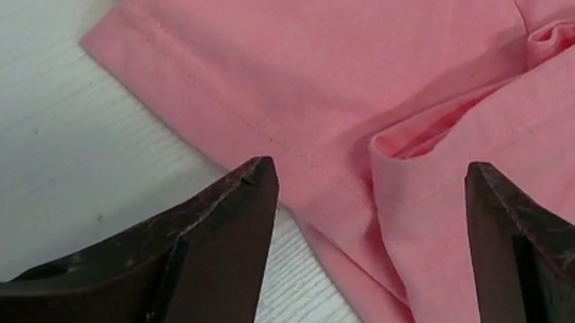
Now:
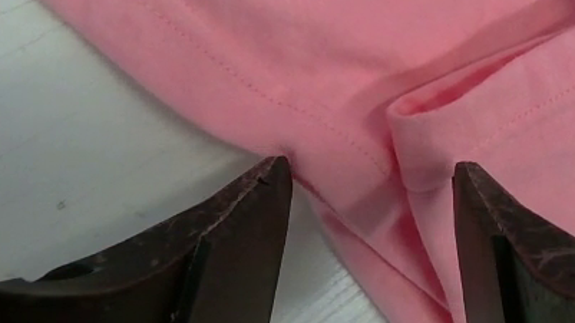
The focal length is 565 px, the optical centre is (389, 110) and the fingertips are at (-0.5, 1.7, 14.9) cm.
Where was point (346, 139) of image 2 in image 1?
[326, 169]
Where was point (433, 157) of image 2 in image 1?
[401, 183]
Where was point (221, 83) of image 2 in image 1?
[228, 123]
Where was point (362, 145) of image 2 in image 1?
[339, 174]
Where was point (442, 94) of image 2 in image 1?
[407, 133]
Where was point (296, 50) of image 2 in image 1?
[287, 98]
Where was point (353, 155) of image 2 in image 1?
[332, 182]
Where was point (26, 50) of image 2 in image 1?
[77, 96]
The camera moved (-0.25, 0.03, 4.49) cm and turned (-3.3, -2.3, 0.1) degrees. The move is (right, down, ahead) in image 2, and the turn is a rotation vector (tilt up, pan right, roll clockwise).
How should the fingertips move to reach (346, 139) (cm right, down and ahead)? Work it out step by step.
In image 1: (326, 169)
Lens distortion: small
Without the rotation = (326, 169) rotated by (3.3, 2.3, -0.1) degrees = (349, 136)
Shift in x = 349 - 346 = 3 px, too small to triangulate
Depth by eye: about 16.4 cm
Right of the camera = (x - centre x) * depth / focal length = (346 - 389) * 16.4 / 565 = -1.2 cm
Down from the camera = (y - centre y) * depth / focal length = (139 - 110) * 16.4 / 565 = 0.8 cm
From the fingertips = (right, down, depth) - fingertips = (-1.2, 0.8, 16.4) - (-0.5, 1.7, 14.9) = (-0.7, -0.9, 1.5) cm
Is that point where the fingertips would close? no
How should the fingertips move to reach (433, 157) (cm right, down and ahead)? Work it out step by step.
In image 1: (401, 183)
Lens distortion: small
Without the rotation = (401, 183) rotated by (3.3, 2.3, -0.1) degrees = (424, 150)
Shift in x = 424 - 433 = -9 px, too small to triangulate
Depth by eye: about 15.8 cm
Right of the camera = (x - centre x) * depth / focal length = (433 - 389) * 15.8 / 565 = 1.2 cm
Down from the camera = (y - centre y) * depth / focal length = (157 - 110) * 15.8 / 565 = 1.3 cm
From the fingertips = (right, down, depth) - fingertips = (1.2, 1.3, 15.8) - (-0.5, 1.7, 14.9) = (1.7, -0.4, 0.9) cm
Is that point where the fingertips would close? maybe
